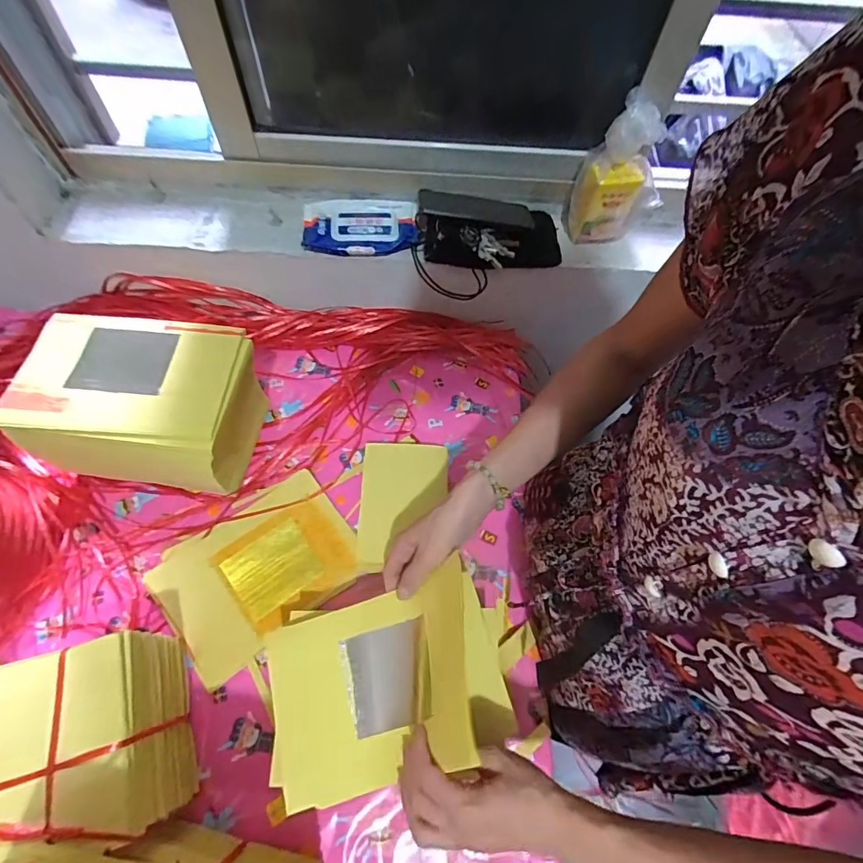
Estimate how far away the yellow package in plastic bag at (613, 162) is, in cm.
60.7
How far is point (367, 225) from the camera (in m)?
0.650
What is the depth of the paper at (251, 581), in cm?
57.4
